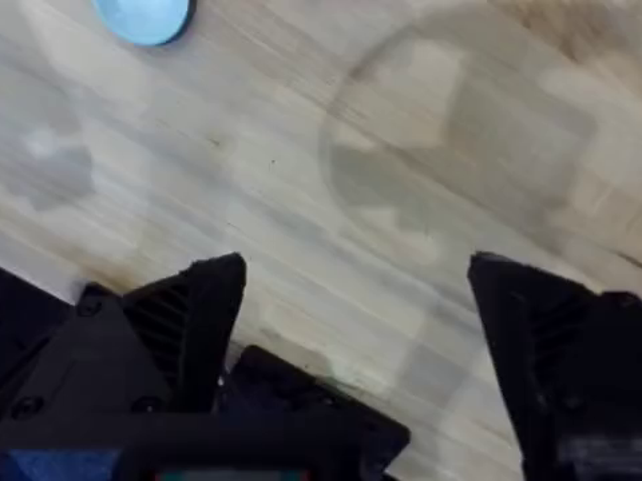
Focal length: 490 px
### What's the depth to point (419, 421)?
51.6 centimeters.

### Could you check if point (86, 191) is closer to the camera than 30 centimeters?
No.

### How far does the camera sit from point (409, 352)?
48.4 centimeters.

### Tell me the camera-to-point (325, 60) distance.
39.0 centimeters.

